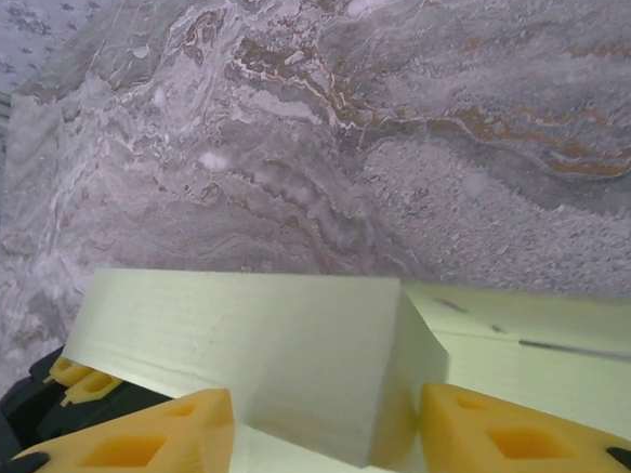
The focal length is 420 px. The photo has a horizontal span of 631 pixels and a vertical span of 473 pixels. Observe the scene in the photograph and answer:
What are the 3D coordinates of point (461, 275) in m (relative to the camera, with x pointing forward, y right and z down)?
(0.201, 0.070, 0.019)

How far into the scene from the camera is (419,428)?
3.70 inches

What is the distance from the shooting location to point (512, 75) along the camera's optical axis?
0.202 meters

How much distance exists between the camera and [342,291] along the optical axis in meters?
0.101

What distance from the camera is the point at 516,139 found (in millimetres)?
196

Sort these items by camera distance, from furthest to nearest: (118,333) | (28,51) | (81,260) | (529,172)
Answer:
(28,51)
(81,260)
(529,172)
(118,333)

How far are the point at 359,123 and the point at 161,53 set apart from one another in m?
0.246

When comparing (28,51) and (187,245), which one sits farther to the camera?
(28,51)

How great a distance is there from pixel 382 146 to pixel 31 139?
20.75 inches

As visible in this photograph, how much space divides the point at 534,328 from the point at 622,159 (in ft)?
0.255

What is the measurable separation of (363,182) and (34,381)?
18.8cm

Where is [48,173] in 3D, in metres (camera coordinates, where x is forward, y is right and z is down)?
(0.511, -0.322, -0.076)

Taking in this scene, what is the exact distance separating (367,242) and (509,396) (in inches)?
4.04

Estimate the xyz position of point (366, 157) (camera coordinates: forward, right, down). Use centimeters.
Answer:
(24.4, 2.9, -4.5)

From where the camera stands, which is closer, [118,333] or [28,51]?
[118,333]

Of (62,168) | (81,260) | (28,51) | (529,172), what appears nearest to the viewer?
(529,172)

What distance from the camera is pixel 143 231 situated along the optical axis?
369 millimetres

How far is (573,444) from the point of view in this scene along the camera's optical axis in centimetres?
6.3

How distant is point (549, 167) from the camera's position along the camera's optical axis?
0.186m

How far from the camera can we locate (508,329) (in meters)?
0.180

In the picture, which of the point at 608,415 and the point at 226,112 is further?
the point at 226,112

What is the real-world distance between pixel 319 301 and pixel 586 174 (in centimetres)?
14.2

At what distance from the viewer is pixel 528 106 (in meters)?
0.195
